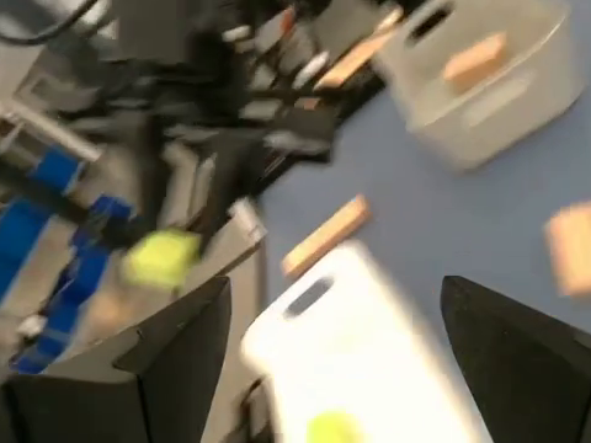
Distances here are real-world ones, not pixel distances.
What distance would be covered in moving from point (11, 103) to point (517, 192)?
14.560 feet

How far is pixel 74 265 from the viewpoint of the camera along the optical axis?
2658mm

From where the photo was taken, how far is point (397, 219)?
0.421m

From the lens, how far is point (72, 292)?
8.238ft

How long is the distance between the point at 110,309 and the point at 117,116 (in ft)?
8.634

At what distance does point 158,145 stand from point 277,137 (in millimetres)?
78

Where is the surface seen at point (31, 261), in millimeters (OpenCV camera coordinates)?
(-1724, 261, 2582)

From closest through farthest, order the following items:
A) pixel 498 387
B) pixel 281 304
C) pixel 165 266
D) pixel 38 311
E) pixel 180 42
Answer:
1. pixel 498 387
2. pixel 180 42
3. pixel 165 266
4. pixel 281 304
5. pixel 38 311

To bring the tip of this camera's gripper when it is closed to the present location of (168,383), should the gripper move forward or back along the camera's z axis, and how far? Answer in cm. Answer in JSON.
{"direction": "back", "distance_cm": 4.3}

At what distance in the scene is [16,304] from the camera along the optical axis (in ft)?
7.892

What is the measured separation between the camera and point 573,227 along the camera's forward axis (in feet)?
0.903

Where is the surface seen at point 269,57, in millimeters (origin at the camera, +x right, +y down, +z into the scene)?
(-172, -1073, 2599)

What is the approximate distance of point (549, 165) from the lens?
0.329 metres

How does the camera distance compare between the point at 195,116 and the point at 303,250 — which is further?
the point at 303,250

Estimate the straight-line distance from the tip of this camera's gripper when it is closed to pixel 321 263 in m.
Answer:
0.236

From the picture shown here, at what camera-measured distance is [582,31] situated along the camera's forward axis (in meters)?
0.375

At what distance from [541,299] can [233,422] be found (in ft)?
1.004

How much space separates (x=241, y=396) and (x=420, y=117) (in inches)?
14.17

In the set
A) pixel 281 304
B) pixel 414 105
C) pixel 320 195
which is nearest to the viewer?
pixel 281 304

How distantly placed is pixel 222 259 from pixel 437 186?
374 mm

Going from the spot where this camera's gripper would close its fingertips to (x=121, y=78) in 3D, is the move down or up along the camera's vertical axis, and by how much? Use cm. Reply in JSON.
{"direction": "up", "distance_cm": 10.7}

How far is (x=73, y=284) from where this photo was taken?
253.2 centimetres

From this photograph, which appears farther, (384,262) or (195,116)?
(384,262)

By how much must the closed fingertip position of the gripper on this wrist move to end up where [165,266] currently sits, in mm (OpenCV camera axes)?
(-85, 7, 119)

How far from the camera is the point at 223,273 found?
625mm

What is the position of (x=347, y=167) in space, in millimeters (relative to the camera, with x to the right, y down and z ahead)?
(70, -72, 534)

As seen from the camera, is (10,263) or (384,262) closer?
(384,262)
